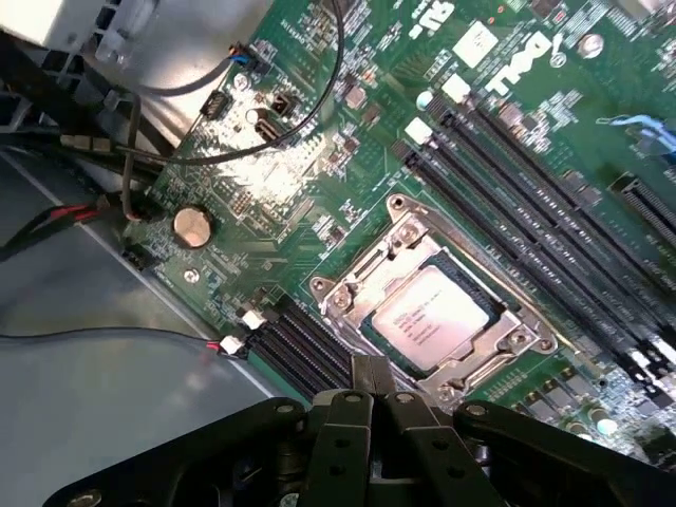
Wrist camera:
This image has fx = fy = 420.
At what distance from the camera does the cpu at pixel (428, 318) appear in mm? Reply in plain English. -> The camera is 192mm from the cpu at pixel (428, 318).
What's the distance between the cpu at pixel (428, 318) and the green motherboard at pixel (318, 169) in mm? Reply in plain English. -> I get 85mm.
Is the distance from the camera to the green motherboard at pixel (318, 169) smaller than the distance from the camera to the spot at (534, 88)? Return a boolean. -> False
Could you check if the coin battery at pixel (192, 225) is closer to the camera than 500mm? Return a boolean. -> True
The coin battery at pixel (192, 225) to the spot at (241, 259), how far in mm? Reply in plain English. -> Close to 29mm.
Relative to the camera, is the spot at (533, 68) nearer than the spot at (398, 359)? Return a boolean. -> True
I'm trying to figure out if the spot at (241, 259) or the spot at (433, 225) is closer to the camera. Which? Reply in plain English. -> The spot at (433, 225), it seems.
